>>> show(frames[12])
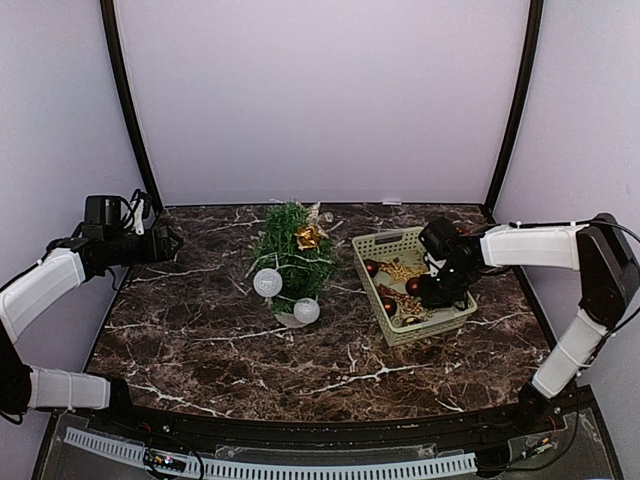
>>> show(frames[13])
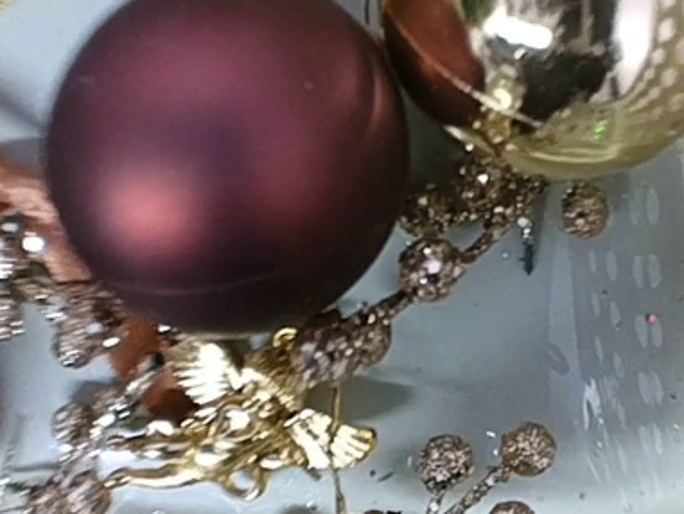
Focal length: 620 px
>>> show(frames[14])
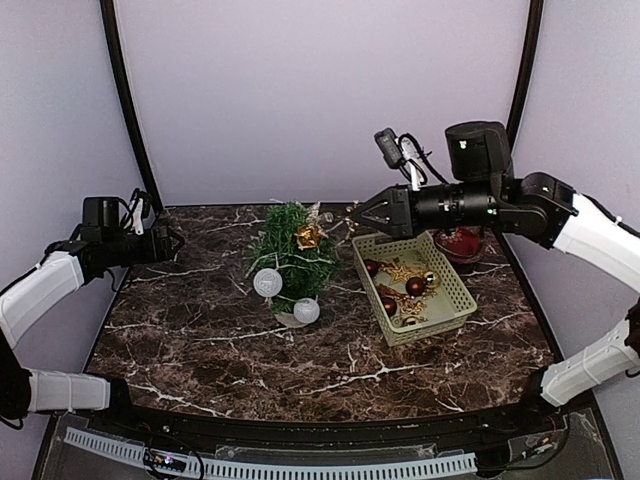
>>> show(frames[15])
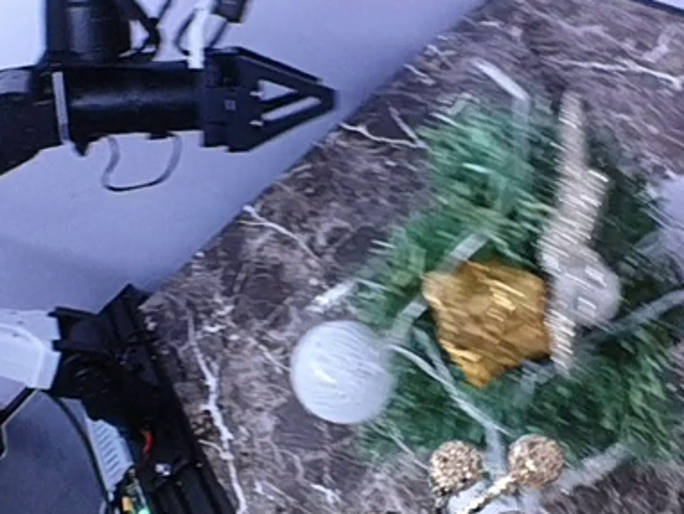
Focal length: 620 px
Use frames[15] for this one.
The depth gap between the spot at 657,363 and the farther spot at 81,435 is 46 centimetres.
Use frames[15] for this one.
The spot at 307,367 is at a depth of 29 centimetres.
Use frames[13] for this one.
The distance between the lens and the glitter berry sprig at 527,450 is 11 centimetres.
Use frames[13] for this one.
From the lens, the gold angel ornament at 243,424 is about 11 centimetres away.
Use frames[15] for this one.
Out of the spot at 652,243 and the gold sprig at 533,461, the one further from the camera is the spot at 652,243.
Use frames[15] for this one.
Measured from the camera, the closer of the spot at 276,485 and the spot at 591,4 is the spot at 276,485.
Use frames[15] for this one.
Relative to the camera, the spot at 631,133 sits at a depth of 54 centimetres.
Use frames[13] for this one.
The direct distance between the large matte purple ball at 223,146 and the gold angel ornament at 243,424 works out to 6 centimetres.
